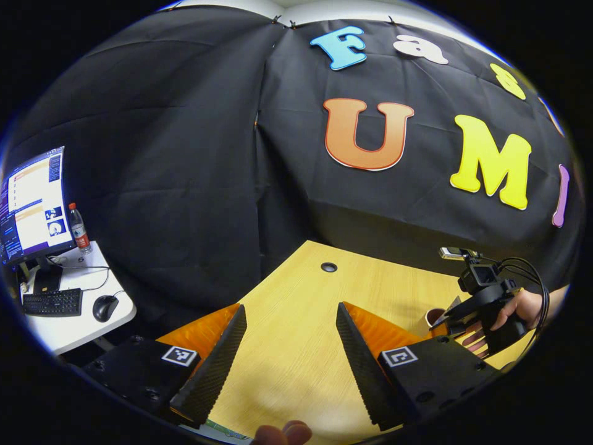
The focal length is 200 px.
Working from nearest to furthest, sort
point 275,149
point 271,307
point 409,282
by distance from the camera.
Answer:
1. point 271,307
2. point 409,282
3. point 275,149

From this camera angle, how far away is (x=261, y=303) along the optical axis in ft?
1.446

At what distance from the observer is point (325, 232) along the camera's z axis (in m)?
0.763

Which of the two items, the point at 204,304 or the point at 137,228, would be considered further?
the point at 204,304

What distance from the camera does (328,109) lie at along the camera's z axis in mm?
598

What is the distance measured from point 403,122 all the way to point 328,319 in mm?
692

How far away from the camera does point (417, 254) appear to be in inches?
23.91

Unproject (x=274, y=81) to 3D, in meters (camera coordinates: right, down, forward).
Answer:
(-0.089, -0.645, 0.604)

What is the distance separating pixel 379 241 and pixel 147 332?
122.6cm

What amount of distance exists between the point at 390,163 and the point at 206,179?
63.8 cm

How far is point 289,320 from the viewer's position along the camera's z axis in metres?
0.395

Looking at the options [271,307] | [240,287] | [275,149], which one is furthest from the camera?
[240,287]

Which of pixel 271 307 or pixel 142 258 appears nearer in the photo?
pixel 271 307

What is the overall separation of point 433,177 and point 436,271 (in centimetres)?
39.4

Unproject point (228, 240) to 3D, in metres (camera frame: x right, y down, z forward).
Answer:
(-0.283, 0.085, 0.790)

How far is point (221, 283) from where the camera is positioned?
835 millimetres

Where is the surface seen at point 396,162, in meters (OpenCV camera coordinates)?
(0.321, -0.221, 0.555)

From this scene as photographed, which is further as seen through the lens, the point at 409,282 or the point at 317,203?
the point at 317,203

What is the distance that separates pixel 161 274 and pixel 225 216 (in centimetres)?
40.0

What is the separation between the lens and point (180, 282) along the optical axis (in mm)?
716

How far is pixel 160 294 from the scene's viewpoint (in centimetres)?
67.4

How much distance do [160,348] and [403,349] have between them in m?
0.121

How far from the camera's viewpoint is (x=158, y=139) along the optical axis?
49.9 centimetres
